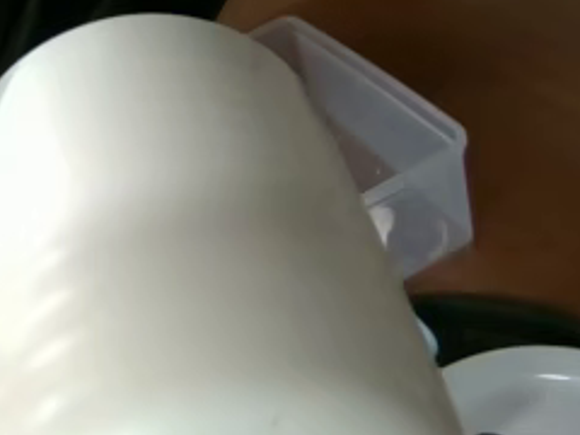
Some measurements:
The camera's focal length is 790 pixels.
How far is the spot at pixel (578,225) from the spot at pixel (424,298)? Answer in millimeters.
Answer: Roughly 128 millimeters.
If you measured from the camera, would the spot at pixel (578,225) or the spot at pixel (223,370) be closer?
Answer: The spot at pixel (223,370).
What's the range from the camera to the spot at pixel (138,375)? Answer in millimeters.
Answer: Roughly 76 millimeters.
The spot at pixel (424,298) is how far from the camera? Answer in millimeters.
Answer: Roughly 587 millimeters.
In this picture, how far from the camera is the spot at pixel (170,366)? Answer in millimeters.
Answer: Roughly 77 millimeters.
